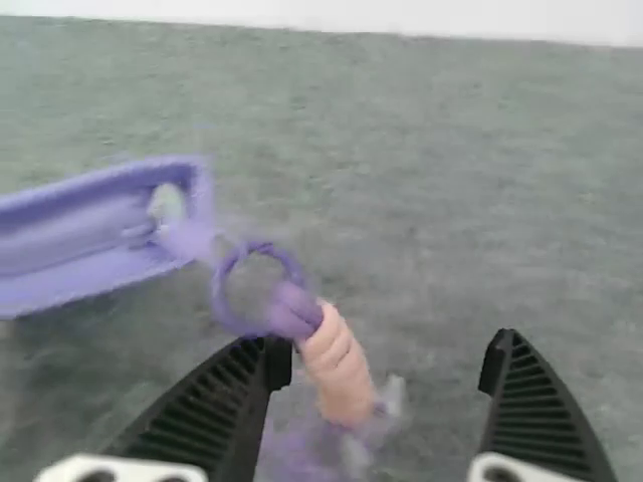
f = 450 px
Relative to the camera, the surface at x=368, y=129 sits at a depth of 39.3 centimetres.
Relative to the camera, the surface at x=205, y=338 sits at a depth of 27.1 centimetres.
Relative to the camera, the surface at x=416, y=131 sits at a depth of 39.6 centimetres.
